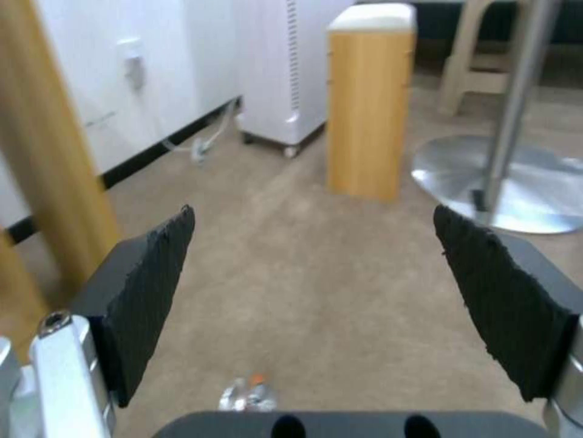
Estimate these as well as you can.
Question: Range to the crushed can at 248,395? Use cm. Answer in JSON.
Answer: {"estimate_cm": 56.6}

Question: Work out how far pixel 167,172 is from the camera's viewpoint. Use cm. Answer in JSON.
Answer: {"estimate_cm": 126.0}

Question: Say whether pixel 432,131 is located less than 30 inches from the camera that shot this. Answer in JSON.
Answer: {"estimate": false}

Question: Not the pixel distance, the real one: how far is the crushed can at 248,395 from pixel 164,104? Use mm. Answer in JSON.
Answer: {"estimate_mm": 1150}

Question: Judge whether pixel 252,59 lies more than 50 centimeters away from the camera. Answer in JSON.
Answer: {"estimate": true}

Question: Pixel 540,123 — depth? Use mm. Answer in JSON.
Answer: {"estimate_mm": 1353}

